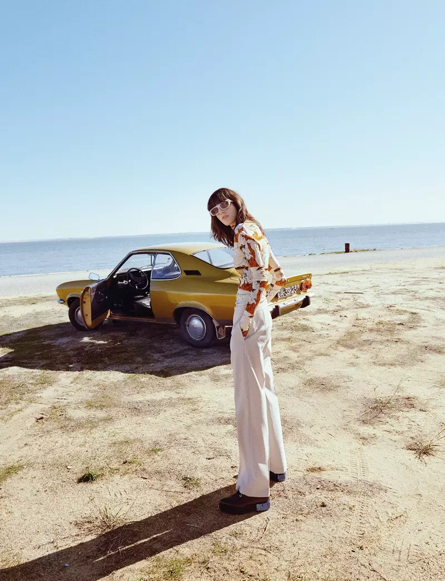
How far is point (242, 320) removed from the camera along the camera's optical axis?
9.14ft

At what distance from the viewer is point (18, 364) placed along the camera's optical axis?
6.55m

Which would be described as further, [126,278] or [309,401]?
[126,278]

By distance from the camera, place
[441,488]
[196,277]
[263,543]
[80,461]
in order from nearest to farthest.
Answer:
[263,543] < [441,488] < [80,461] < [196,277]

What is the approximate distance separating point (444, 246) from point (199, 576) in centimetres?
3681

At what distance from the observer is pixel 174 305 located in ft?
22.8

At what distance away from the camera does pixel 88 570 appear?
2.44 meters

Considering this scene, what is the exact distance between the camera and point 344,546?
251cm

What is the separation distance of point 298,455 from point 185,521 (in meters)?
1.21

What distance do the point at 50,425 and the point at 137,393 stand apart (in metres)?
1.08

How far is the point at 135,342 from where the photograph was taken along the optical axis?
7.48 meters

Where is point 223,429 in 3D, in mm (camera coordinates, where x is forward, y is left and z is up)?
(4137, -8, -1354)

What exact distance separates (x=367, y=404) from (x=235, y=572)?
8.78 feet

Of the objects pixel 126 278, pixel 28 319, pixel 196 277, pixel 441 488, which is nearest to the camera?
pixel 441 488

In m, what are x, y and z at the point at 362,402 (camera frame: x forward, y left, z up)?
(4.60, -1.52, -1.21)

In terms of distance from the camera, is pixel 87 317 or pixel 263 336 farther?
pixel 87 317

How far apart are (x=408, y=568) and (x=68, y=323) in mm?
8321

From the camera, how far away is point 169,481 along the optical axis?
3.30 m

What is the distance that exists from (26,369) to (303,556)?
16.8ft

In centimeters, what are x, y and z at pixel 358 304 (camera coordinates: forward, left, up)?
(991, -317, -34)

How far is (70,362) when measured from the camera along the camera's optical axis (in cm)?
652

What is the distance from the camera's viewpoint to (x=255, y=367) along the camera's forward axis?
2881 millimetres
